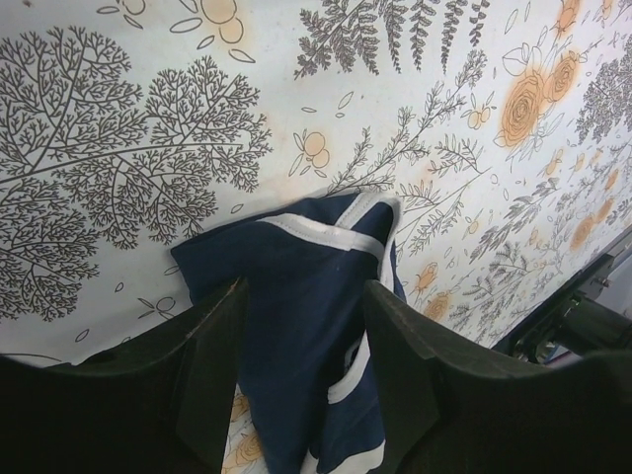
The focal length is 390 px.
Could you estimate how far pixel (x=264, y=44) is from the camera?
Looks like 13 cm.

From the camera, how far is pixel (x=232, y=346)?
That's 12 cm.

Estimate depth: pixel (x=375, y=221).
Approximately 19 cm.

